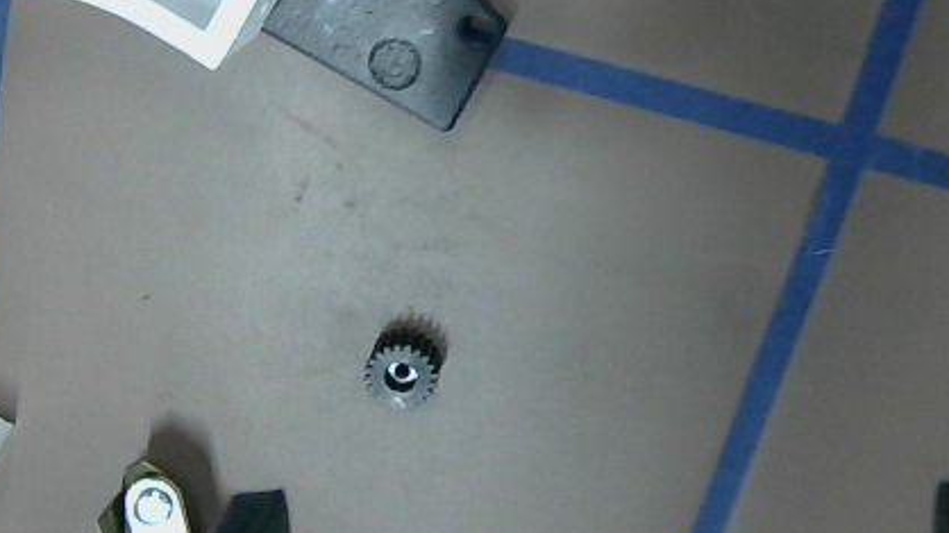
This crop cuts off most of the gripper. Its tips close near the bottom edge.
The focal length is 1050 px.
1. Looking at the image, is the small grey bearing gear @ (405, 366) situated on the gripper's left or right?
left
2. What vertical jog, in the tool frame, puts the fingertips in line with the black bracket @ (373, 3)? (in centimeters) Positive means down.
-7.7
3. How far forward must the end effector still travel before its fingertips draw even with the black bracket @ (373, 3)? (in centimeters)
12.9
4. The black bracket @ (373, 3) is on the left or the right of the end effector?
left
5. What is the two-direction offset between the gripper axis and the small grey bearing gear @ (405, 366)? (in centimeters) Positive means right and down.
-4.9, 3.0
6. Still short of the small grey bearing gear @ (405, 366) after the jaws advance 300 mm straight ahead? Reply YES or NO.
NO
